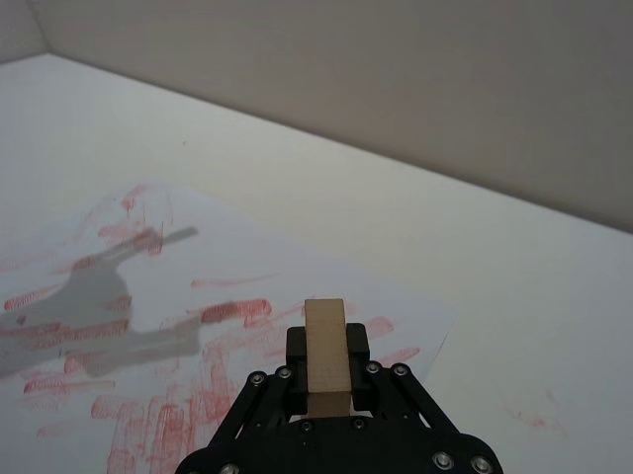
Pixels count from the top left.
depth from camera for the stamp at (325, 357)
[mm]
~155 mm
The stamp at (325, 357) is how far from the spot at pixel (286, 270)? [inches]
~5 in
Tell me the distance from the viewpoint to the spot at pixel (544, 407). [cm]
~20 cm
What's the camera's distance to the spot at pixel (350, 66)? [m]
~0.35 m
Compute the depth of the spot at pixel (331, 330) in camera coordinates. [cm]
~16 cm
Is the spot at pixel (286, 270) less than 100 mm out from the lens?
no
